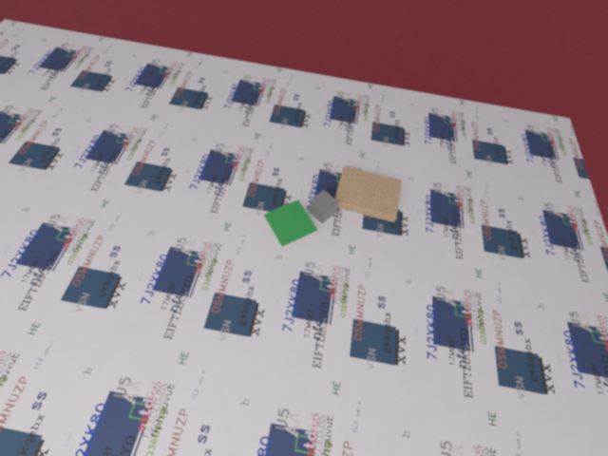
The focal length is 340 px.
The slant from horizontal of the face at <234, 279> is 0°.
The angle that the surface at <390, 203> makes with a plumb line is 90°.
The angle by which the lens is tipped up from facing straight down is 30°.
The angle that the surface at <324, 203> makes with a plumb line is 90°.
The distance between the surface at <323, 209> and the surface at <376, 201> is 0.09 metres.
